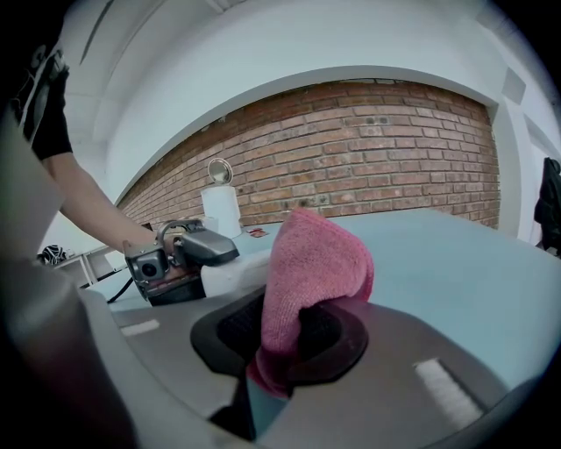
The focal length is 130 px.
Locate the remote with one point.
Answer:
[232,274]

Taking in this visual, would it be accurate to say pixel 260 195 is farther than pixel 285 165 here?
Yes

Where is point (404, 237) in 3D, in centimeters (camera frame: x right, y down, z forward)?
(30.0, 4.2, 25.6)

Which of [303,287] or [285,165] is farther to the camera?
[285,165]

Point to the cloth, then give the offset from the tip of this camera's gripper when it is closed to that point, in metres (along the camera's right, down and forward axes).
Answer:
(311,260), offset (0.027, -0.026, -0.020)

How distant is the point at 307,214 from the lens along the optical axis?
0.10 metres

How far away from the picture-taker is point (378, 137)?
1.522 feet

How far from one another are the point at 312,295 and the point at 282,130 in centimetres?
70.3

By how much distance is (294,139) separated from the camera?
57.5 centimetres

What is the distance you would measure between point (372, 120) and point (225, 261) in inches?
29.87

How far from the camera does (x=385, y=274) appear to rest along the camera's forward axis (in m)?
0.17

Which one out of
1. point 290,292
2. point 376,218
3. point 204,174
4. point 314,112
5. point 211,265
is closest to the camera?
point 290,292

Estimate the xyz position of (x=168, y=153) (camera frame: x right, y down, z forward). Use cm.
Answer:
(-94.4, -55.8, 82.7)

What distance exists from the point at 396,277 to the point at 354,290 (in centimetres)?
14.1

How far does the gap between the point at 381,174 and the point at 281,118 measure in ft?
1.79

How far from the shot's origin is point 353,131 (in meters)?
0.49

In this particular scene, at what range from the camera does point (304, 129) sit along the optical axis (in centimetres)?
55.1

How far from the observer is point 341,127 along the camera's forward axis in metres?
0.50

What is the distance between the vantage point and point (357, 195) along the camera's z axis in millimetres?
547
